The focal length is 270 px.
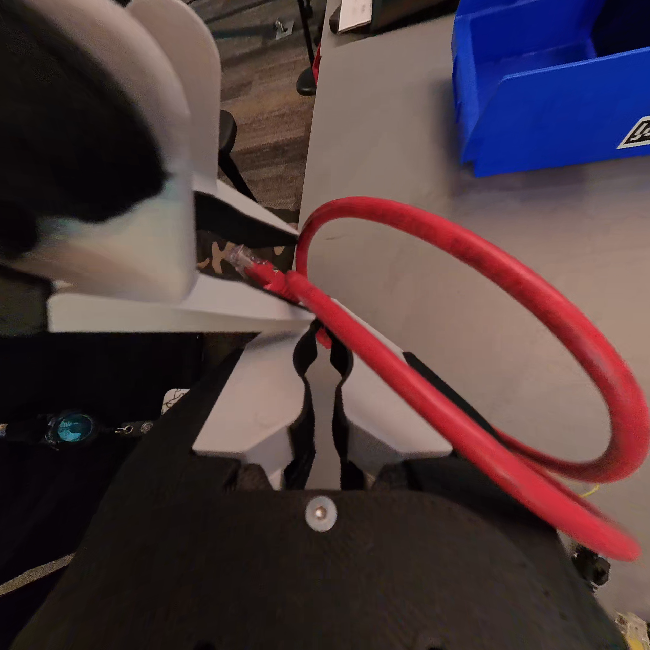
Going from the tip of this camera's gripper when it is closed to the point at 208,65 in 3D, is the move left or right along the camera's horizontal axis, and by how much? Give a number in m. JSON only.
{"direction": "left", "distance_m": 0.035}

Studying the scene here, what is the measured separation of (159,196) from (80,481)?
10.39 inches

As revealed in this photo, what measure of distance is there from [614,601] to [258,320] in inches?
10.88

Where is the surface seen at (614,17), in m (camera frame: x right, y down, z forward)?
(0.294, -0.312, 0.277)

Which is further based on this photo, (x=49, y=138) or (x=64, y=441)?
(x=64, y=441)

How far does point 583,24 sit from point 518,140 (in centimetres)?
21.3

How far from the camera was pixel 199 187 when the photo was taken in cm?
10.3

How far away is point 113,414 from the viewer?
0.222 metres

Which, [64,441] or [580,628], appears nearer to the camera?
[580,628]

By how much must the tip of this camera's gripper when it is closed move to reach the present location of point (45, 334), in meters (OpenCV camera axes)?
(-0.198, 0.022, 0.040)

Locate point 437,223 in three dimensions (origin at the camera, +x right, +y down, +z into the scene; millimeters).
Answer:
(29, -26, 69)

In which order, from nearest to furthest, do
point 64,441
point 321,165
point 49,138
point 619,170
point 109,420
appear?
point 49,138
point 64,441
point 109,420
point 619,170
point 321,165

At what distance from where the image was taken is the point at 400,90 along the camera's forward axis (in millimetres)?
379

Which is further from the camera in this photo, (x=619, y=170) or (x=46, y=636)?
(x=619, y=170)

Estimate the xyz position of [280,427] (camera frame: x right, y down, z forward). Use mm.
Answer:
(-11, 26, 68)

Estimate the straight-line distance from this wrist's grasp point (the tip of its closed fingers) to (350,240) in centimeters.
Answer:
18.4

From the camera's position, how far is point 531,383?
0.219 meters

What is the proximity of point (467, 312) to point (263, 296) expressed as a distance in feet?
0.740

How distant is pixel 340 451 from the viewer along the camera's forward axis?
8.8cm

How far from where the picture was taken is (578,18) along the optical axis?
30.4 centimetres

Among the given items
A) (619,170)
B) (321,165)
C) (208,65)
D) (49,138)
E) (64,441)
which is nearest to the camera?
(49,138)

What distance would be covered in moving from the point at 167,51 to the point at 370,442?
0.120 m

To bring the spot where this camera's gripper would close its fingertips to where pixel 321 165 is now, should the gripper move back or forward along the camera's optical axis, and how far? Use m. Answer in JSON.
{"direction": "forward", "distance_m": 0.217}

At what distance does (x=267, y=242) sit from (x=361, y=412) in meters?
0.088

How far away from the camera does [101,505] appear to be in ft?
0.177

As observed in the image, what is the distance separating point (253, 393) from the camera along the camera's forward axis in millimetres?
78

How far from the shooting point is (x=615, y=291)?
226 mm
